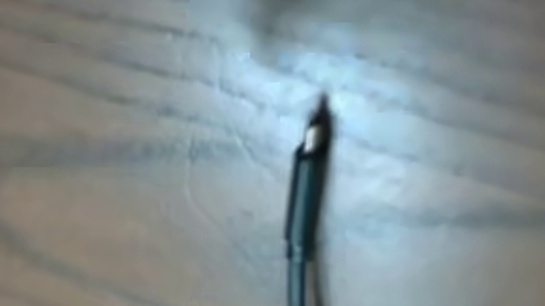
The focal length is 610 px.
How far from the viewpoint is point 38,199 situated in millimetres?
179

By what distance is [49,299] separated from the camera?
204mm

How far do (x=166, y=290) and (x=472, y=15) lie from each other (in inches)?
4.76

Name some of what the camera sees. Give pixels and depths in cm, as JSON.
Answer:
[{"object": "charger", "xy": [309, 160], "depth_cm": 14.7}]

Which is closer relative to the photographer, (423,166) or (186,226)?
(423,166)

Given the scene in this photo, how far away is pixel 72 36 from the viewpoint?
14.5cm

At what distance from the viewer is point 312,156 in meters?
0.146

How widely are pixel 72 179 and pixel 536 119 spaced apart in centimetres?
12.0

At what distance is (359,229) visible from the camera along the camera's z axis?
15.6 centimetres

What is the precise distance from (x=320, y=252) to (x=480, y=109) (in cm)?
6.0

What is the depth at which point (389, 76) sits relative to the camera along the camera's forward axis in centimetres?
13.0

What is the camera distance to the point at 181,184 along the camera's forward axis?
163mm

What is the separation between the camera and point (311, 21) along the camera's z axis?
5.03 inches

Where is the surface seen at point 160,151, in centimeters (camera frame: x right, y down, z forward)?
(-2.8, 0.0, 15.8)

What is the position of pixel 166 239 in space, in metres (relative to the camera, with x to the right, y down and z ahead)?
(-0.029, 0.024, 0.175)

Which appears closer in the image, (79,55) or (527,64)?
(527,64)

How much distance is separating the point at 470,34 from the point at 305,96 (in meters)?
0.039
